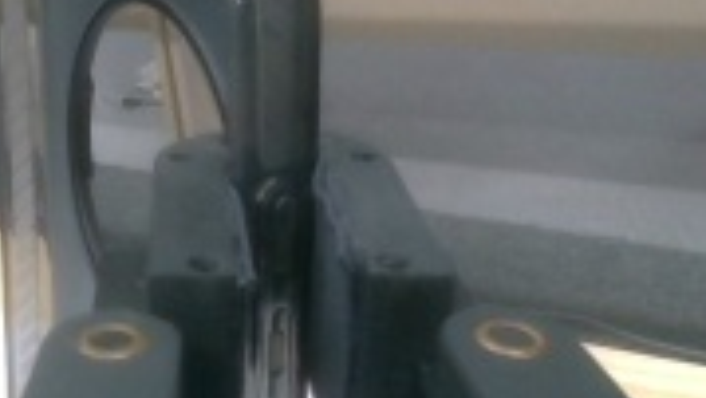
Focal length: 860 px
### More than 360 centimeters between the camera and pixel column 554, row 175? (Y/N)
N

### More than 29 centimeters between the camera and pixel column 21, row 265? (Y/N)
N

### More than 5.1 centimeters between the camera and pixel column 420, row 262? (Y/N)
Y

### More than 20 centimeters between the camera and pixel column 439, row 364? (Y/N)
N

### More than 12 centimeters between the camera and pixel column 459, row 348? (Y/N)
N

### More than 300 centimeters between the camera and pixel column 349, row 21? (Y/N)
N

